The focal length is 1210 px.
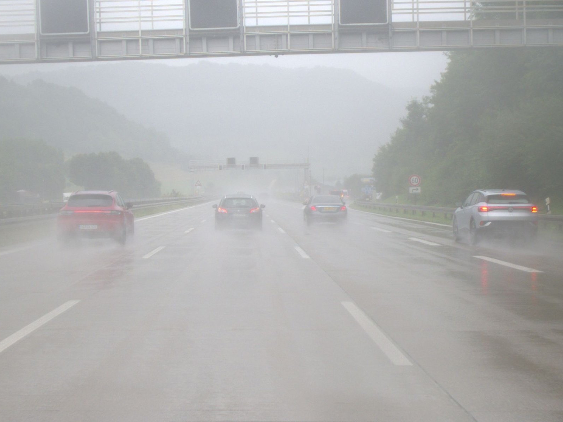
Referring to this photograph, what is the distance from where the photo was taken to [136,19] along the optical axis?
3348 centimetres

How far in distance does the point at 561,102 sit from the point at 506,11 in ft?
65.6

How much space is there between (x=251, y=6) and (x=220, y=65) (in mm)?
1861

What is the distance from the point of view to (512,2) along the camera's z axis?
3371cm

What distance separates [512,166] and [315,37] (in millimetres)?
31173

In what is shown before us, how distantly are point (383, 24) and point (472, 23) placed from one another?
254cm

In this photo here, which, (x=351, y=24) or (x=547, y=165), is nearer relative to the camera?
(x=351, y=24)

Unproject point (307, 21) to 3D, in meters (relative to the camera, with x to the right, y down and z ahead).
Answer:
(0.72, -5.22, 33.46)

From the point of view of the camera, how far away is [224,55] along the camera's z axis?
111ft

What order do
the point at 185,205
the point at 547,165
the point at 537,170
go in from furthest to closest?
the point at 537,170 > the point at 547,165 > the point at 185,205

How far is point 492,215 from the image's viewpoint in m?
33.2

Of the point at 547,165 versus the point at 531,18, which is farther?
the point at 547,165

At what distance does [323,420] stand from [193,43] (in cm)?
2612

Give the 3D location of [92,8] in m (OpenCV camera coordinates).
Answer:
(-5.23, -5.55, 33.25)

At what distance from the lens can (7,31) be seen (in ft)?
109

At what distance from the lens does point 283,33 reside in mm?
33692

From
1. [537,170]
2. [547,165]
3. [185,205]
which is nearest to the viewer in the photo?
[185,205]

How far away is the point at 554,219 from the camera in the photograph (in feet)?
108

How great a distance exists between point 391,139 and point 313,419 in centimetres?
2579

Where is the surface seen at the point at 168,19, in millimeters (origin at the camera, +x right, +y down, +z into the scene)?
(-3144, -5296, 33515)

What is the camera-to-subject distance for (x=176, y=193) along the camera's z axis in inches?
1332

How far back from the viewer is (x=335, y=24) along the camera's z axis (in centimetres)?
3348
